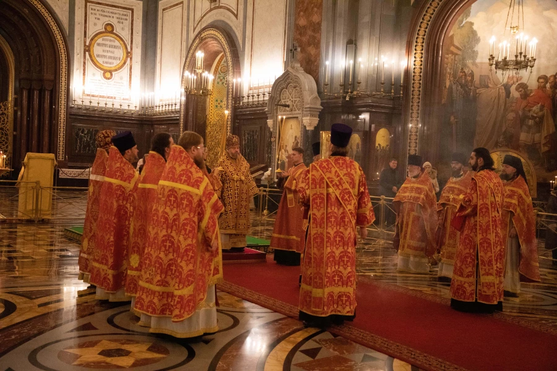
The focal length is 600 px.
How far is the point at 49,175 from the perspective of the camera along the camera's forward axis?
41.8 ft

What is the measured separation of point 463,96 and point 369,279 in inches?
300

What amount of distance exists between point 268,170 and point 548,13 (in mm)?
7846

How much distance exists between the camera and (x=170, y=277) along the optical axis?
4.46 m

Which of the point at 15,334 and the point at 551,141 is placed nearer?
the point at 15,334

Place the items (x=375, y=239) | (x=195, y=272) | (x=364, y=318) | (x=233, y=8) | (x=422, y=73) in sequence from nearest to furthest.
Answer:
(x=195, y=272)
(x=364, y=318)
(x=375, y=239)
(x=422, y=73)
(x=233, y=8)

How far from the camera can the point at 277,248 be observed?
8234mm

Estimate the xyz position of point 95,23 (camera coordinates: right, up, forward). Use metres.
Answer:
(-6.87, 6.10, 22.64)

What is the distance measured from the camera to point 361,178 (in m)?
5.34

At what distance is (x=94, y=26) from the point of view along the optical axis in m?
22.6

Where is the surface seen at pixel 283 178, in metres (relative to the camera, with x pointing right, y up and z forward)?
(0.06, 0.09, 7.91)

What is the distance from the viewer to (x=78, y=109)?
22.4m

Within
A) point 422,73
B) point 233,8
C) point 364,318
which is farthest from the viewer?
point 233,8

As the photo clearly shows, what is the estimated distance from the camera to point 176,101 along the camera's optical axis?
2236 centimetres

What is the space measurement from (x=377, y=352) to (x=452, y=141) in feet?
32.5

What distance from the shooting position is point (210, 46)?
2059cm

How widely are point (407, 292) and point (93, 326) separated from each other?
3.52 metres

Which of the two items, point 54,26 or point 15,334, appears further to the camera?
point 54,26

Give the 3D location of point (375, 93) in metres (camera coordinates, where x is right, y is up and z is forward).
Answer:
(2.24, 2.12, 13.91)

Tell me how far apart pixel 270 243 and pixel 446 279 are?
2.53 meters

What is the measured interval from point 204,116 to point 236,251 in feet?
19.6

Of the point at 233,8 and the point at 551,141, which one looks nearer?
the point at 551,141

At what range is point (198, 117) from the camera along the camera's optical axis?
14414 millimetres
